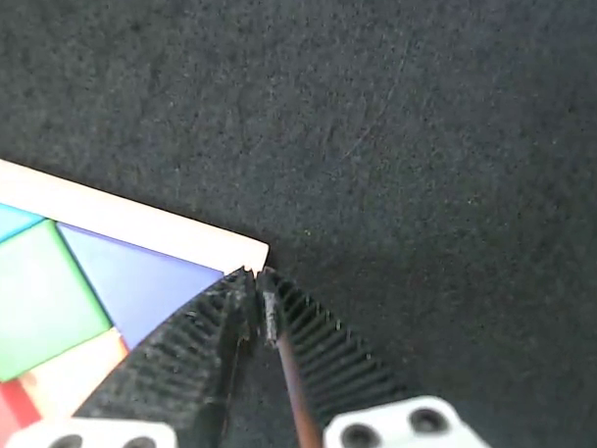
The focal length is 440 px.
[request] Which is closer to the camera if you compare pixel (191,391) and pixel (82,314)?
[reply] Pixel (191,391) is closest.
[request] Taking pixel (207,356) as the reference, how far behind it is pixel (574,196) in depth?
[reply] Roughly 1.7 inches farther from the camera.
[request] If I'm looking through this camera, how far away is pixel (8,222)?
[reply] Around 4.9 inches.
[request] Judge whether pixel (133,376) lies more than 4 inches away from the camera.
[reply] no
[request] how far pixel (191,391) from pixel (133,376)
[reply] I'd say 0.5 inches.
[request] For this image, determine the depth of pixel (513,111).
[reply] Pixel (513,111) sits about 5.3 inches away.
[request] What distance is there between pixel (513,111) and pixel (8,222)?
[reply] Around 5.9 inches.
